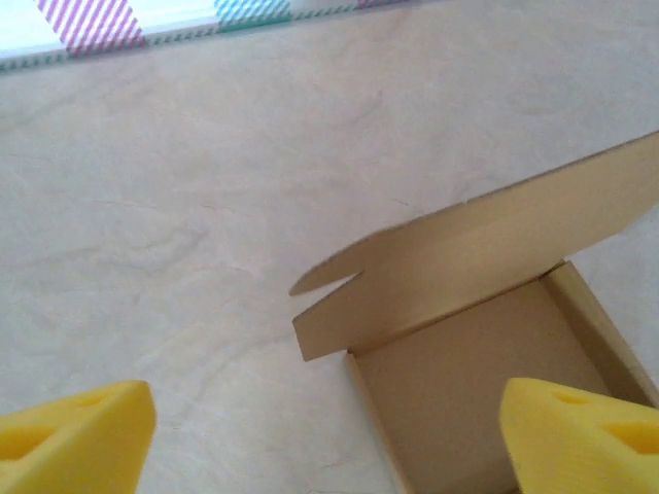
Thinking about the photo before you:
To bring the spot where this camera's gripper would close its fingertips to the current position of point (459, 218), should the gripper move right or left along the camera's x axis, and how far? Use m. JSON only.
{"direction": "right", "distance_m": 0.054}

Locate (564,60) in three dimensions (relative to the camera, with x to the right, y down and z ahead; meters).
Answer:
(0.282, -0.220, 0.468)

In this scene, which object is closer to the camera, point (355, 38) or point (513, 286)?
point (513, 286)

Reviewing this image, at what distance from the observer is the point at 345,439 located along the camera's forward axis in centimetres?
31.6

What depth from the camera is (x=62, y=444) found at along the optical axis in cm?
6.4

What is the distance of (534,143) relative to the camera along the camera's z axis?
424 millimetres

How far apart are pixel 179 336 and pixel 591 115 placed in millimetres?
481

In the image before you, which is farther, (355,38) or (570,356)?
(355,38)

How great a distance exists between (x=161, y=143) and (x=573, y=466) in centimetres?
42.6

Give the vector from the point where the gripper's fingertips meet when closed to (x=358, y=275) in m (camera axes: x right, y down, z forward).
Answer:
(0.015, -0.023, 0.089)

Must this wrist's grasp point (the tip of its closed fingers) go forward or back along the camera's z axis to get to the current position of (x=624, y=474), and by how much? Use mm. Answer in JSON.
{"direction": "back", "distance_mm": 35}

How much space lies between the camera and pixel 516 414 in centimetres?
8.7

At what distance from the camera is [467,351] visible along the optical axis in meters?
0.341

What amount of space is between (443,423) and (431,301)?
115mm

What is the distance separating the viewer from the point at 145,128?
417 millimetres

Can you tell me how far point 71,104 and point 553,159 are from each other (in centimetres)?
51.1

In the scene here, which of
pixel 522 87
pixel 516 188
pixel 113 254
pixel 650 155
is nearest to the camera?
pixel 516 188

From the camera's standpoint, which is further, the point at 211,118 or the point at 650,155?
the point at 211,118

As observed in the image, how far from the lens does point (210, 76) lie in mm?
444

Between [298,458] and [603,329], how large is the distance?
10.33 inches

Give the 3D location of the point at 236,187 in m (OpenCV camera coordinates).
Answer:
(-0.085, -0.059, 0.395)

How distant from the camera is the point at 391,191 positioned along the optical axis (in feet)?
1.304

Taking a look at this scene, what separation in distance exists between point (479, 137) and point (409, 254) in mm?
300

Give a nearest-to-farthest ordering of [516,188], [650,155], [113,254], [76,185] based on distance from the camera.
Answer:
[516,188], [650,155], [113,254], [76,185]

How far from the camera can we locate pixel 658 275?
1.226ft

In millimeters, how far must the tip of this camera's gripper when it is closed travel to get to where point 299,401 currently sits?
250

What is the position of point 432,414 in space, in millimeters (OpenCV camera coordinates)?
(88, 133, 323)
